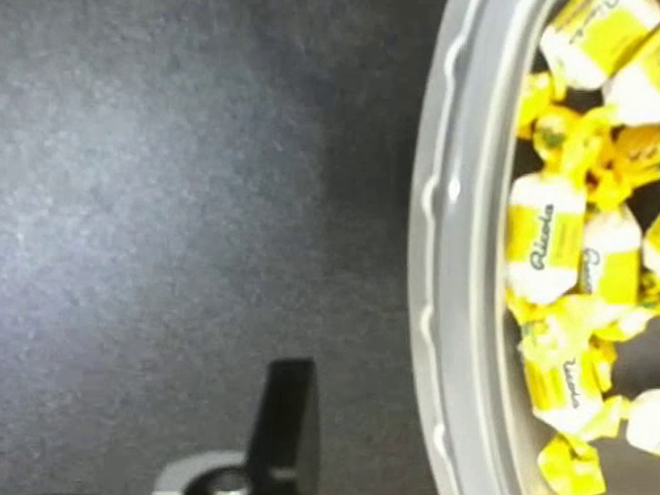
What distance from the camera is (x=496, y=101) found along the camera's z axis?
0.169 metres

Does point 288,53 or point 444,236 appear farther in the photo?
point 288,53

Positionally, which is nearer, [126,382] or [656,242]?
[656,242]

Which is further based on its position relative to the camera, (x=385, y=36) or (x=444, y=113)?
(x=385, y=36)

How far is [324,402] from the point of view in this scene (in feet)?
0.783

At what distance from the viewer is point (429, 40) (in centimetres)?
21.6

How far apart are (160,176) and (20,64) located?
0.038m

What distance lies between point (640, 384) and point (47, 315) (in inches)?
5.65

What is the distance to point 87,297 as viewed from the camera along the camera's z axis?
0.233 metres

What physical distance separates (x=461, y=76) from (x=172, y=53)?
3.01 inches

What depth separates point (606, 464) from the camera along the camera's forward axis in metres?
0.233

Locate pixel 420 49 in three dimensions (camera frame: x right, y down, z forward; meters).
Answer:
(0.020, -0.044, 0.217)

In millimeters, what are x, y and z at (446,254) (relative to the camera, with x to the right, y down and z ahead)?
(22, 1, 182)

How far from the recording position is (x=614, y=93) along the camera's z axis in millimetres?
192

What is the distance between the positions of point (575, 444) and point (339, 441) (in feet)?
0.194

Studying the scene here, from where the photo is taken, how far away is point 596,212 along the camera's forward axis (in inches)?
8.07

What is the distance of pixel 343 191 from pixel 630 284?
69mm

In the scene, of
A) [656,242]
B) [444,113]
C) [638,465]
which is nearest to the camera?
[444,113]

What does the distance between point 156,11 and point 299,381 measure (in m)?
0.105

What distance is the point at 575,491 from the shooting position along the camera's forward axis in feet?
0.739

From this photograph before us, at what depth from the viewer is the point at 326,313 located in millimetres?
233

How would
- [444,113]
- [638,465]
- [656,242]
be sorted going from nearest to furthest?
1. [444,113]
2. [656,242]
3. [638,465]

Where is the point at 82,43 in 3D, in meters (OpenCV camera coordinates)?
(-0.053, -0.044, 0.218)
